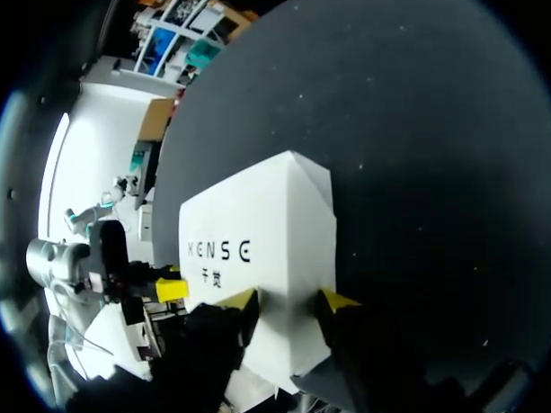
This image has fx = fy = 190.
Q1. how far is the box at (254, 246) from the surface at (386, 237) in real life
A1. 8.2 centimeters

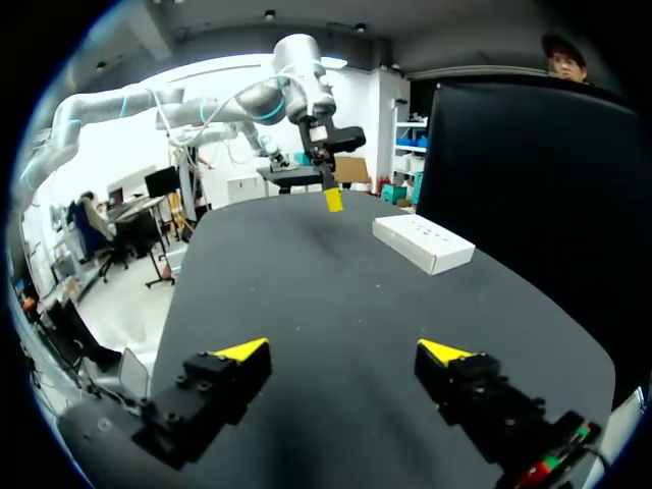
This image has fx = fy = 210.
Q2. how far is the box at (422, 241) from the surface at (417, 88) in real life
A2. 410.6 centimeters

